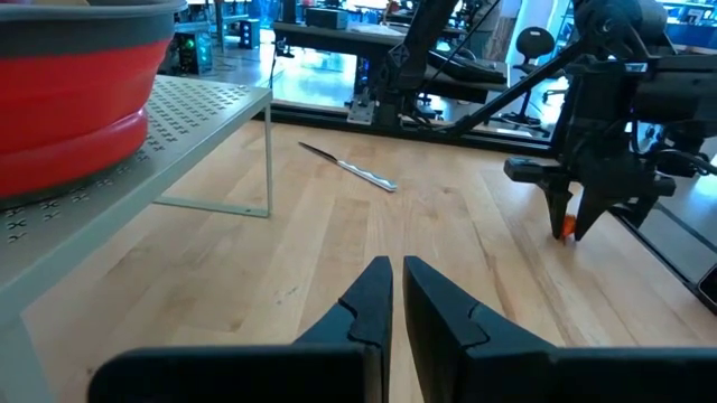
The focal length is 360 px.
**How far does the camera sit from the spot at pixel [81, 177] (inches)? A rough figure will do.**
By my estimate, the spot at pixel [81, 177] is 6 inches from the camera.

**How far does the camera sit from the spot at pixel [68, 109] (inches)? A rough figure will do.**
By my estimate, the spot at pixel [68, 109] is 5 inches from the camera.

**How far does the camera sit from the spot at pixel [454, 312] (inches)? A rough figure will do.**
By my estimate, the spot at pixel [454, 312] is 3 inches from the camera.

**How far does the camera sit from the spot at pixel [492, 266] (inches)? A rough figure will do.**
By my estimate, the spot at pixel [492, 266] is 16 inches from the camera.

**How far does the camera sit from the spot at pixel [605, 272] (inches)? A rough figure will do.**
By my estimate, the spot at pixel [605, 272] is 17 inches from the camera.

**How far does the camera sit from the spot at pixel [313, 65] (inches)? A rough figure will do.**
By my estimate, the spot at pixel [313, 65] is 172 inches from the camera.

